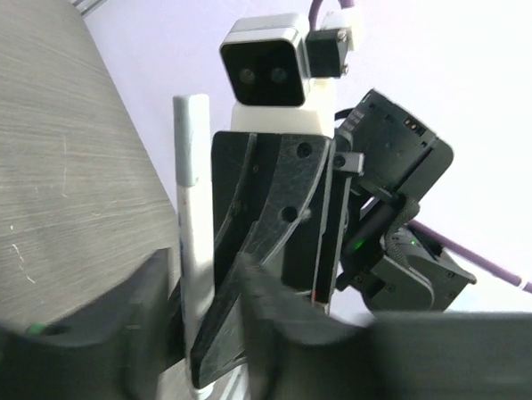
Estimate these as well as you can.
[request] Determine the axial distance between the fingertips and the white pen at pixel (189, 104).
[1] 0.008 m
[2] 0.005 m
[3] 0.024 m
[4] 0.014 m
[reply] 3
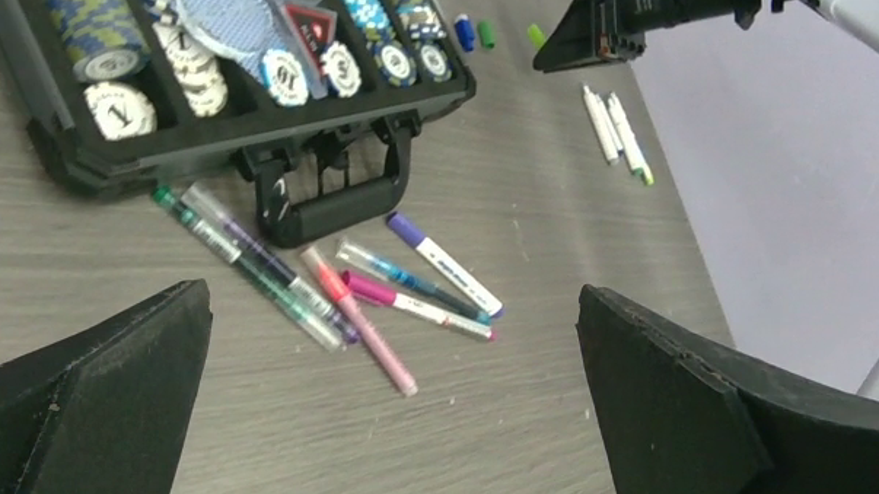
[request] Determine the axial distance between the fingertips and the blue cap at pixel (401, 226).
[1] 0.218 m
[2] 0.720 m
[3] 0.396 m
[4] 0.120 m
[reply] 1
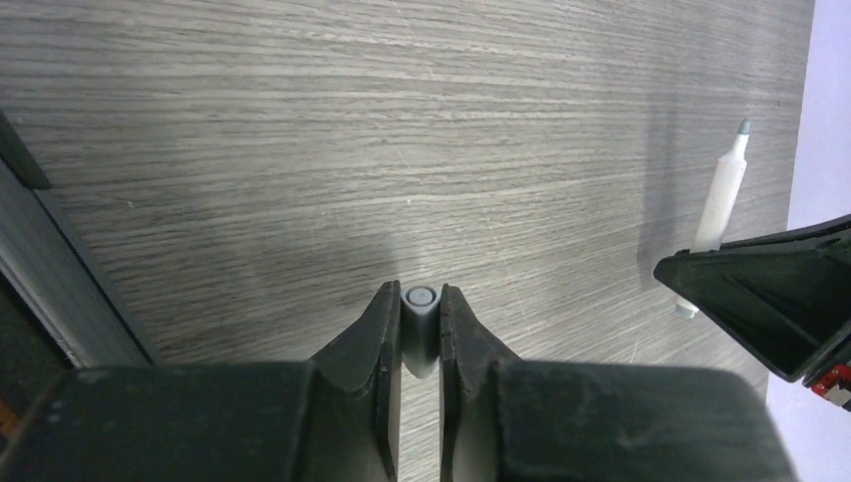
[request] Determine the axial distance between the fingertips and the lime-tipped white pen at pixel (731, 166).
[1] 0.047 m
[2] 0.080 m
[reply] 2
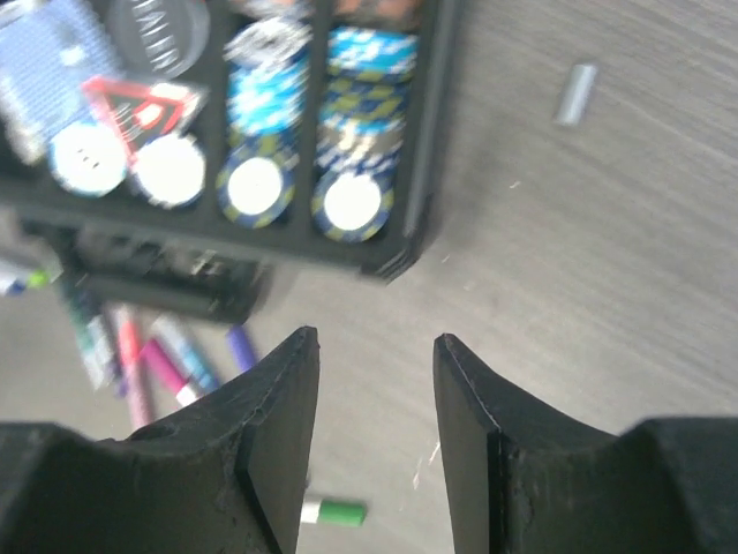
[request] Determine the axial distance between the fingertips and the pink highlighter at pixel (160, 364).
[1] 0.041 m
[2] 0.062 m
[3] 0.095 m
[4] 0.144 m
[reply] 3
